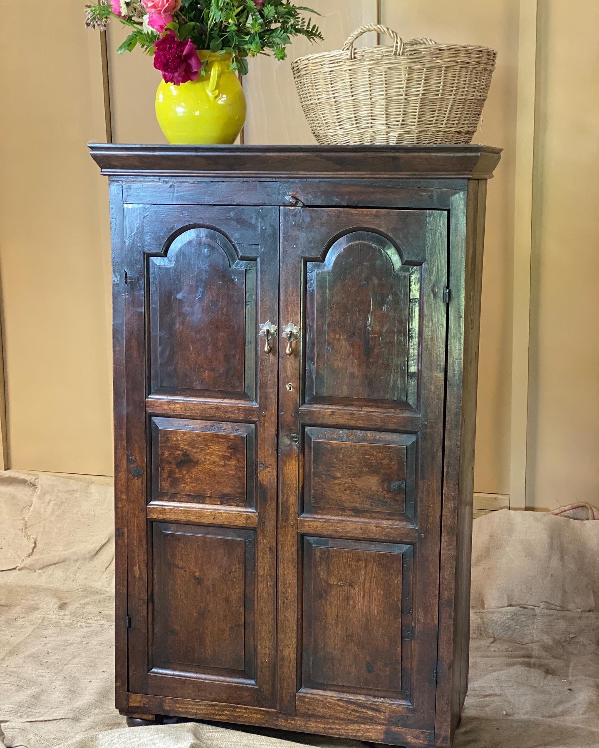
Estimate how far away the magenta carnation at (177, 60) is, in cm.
207.6
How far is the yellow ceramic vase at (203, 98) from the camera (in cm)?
216.8
